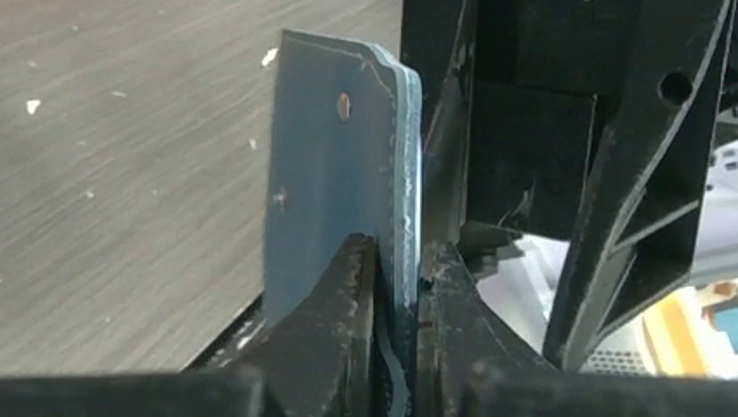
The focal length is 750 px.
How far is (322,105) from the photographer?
6.03 inches

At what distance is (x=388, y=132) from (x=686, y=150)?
120 millimetres

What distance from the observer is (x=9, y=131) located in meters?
0.439

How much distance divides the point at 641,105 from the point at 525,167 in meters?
0.054

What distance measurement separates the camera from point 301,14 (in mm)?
695

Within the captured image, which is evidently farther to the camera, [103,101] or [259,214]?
[259,214]

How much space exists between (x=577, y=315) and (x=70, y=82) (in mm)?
401

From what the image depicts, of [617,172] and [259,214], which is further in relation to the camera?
[259,214]

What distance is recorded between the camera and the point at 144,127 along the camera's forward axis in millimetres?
519

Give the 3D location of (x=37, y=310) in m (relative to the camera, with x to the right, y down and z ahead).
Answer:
(-0.184, 0.056, 0.431)

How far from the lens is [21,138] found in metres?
0.444

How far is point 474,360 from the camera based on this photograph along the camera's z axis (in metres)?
0.084

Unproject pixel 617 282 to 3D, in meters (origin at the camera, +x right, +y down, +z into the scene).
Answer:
(0.068, 0.020, 0.205)

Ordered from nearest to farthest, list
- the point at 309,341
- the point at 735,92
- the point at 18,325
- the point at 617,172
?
the point at 309,341 → the point at 617,172 → the point at 735,92 → the point at 18,325

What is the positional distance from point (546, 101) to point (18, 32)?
36.1 cm

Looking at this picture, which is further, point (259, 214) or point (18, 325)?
point (259, 214)

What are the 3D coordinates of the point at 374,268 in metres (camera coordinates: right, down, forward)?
(0.001, 0.010, 0.122)

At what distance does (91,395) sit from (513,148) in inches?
8.33

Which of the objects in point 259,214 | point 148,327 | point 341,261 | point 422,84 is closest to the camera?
point 341,261

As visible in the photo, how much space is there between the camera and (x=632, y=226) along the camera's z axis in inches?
7.86

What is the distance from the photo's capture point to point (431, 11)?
21.3 centimetres

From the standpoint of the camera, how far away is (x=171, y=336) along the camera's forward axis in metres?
0.500

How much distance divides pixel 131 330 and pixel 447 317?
414 mm
